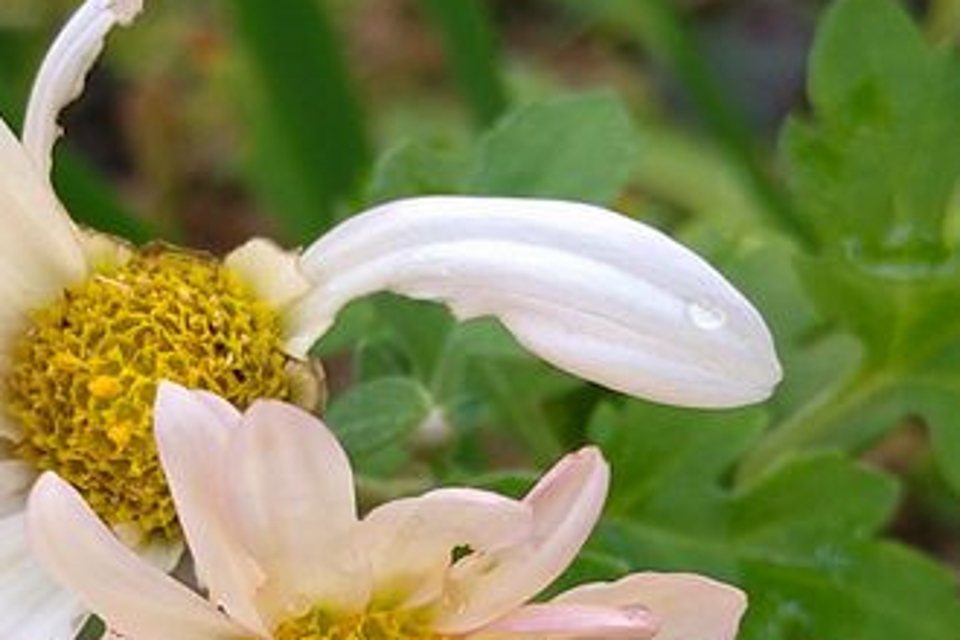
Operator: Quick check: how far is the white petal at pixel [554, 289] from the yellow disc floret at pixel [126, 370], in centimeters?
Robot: That's roughly 2.6 cm.
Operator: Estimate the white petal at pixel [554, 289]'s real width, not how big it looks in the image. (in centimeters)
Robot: 0.9 cm, roughly.
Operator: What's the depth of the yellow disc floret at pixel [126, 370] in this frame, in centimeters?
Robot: I'd estimate 20.5 cm.
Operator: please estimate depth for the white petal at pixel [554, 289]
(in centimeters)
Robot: The depth is 19.6 cm.
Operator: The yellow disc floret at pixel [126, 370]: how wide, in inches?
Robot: 0.6 in wide.
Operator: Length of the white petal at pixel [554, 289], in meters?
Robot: It's 0.025 m long.
